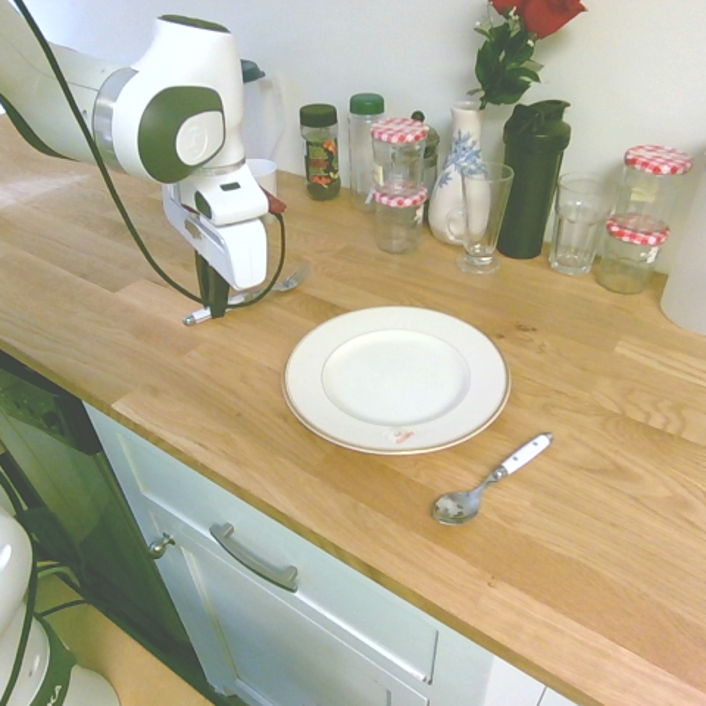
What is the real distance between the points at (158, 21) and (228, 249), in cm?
21.5
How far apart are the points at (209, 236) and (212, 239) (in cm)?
0.7
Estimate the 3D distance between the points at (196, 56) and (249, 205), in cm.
14.3
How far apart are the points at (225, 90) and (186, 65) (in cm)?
5.2
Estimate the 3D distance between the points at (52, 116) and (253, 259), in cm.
22.1
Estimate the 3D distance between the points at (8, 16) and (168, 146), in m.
0.143
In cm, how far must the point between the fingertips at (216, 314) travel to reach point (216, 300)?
3.5
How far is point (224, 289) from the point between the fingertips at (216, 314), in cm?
5.1
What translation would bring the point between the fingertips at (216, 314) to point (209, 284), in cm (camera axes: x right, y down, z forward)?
0.4, -3.3, -4.8
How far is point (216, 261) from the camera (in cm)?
66.2
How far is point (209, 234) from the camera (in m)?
0.661
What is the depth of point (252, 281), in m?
0.648
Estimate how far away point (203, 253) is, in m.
0.687
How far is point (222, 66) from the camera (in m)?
0.553
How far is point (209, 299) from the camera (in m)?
0.743
